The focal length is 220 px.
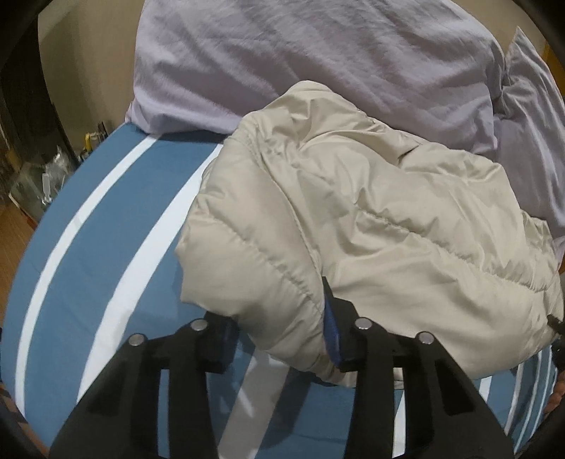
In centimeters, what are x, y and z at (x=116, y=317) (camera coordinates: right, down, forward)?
(-14.2, 7.5, 13.5)

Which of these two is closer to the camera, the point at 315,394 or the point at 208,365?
the point at 208,365

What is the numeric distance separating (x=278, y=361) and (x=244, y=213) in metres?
0.113

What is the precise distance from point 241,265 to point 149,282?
126 millimetres

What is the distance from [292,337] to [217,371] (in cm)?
3.9

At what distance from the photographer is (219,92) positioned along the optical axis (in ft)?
0.750

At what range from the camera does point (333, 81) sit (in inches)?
7.68

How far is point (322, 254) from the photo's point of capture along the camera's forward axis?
0.128 m

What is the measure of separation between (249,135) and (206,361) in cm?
13.3

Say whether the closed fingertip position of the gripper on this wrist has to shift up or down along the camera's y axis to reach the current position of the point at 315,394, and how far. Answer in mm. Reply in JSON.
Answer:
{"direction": "down", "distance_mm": 86}

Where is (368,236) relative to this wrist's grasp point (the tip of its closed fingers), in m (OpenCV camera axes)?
(0.057, -0.031, 0.004)

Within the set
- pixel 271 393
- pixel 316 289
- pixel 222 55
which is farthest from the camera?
pixel 222 55

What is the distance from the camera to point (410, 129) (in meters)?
0.216

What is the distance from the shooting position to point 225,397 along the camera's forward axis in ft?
0.388

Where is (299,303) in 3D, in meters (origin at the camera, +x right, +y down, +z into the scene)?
(0.008, 0.031, 0.089)

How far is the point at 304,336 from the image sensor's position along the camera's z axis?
91 mm

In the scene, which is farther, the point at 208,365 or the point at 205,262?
the point at 205,262

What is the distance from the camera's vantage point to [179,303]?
0.153 meters

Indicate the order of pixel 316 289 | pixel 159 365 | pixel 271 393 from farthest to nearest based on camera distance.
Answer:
1. pixel 271 393
2. pixel 316 289
3. pixel 159 365

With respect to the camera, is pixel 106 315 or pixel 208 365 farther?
pixel 106 315

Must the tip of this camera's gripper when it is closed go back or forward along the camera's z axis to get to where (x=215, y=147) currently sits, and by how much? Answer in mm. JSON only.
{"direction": "forward", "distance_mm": 131}

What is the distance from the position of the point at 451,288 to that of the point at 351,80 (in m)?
0.226

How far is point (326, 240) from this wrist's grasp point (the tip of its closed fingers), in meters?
0.040

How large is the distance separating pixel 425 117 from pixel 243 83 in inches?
8.99

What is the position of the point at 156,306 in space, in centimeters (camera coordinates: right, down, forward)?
(-10.2, 6.2, 14.8)

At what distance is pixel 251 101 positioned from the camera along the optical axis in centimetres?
23.3

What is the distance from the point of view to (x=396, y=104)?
19.8cm
